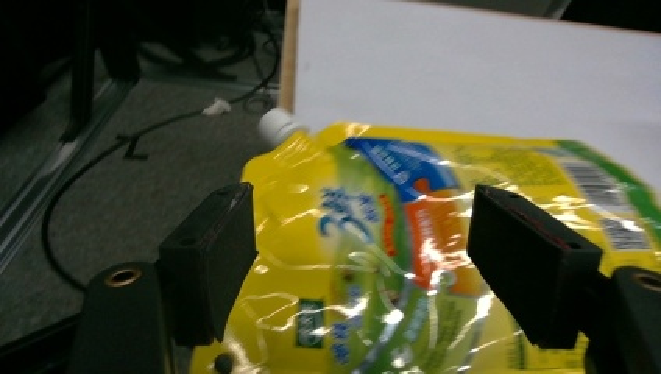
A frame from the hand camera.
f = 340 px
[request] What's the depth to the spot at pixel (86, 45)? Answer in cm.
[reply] 98.6 centimetres
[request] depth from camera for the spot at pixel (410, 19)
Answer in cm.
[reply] 35.8 centimetres
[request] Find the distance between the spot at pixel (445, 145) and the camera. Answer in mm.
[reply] 182 millimetres
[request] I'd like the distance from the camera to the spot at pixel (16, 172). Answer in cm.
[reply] 89.2 centimetres
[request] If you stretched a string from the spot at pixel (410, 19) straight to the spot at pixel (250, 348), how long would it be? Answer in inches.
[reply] 14.1 inches
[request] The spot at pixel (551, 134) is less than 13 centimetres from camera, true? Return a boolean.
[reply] False
